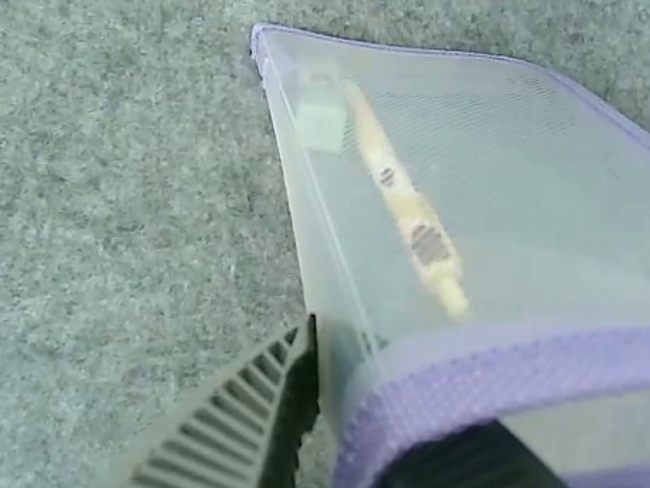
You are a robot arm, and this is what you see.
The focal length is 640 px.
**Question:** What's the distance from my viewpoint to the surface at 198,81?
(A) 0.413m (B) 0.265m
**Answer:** B

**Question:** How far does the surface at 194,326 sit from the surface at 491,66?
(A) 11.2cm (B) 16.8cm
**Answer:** B

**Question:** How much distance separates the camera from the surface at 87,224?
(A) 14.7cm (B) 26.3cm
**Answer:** B

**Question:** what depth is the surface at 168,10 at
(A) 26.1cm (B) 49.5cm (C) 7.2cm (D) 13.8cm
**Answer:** A

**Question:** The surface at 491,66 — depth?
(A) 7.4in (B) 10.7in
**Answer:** B

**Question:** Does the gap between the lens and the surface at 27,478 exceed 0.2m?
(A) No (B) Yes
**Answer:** B

